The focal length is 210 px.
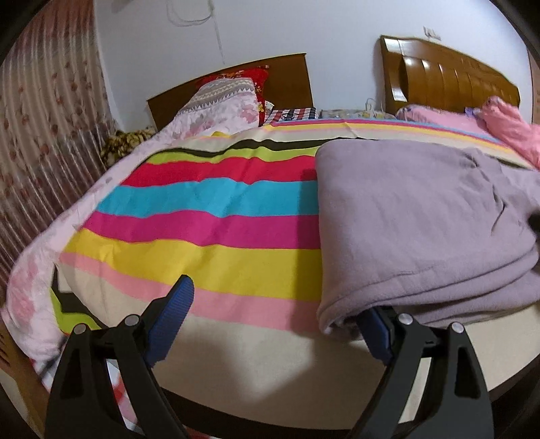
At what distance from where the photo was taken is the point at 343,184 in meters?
0.152

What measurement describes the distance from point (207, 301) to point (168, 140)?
4.240 ft

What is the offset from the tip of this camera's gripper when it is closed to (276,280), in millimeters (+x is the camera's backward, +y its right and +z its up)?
(-18, 6, -7)

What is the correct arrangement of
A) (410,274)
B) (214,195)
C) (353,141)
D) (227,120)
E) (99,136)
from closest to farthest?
1. (410,274)
2. (353,141)
3. (214,195)
4. (227,120)
5. (99,136)

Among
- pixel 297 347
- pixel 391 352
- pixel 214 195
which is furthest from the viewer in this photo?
pixel 214 195

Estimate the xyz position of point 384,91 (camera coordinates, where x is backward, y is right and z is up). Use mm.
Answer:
(-1203, 889, 1009)

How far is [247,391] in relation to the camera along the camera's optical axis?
9.0 cm

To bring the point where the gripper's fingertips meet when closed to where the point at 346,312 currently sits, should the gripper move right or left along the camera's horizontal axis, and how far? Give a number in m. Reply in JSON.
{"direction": "right", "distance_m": 0.035}

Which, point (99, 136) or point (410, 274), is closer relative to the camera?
point (410, 274)

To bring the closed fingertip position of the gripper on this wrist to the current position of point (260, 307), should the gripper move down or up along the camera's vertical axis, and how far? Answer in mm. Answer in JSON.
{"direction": "down", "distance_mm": 23}

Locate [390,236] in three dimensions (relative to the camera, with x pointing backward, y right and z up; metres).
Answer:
(-0.105, 0.069, -0.008)

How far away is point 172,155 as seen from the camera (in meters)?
0.357

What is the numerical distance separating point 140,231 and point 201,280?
117 mm

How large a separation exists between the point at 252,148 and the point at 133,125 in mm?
2099

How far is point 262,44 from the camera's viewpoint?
1.135m

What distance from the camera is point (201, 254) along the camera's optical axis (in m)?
0.178

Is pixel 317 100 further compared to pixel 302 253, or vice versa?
pixel 317 100

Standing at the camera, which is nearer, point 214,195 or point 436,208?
point 436,208

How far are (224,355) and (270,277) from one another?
0.215 ft

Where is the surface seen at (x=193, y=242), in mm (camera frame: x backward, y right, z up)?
(-189, -72, -19)

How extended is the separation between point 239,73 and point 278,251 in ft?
4.875

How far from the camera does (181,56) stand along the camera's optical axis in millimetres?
1218

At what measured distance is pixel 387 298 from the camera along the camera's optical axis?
0.254ft

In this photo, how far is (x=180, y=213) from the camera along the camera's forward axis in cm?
21.8

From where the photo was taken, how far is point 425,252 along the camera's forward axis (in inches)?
3.55

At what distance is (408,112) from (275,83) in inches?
37.90

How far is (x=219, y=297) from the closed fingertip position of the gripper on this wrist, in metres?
0.044
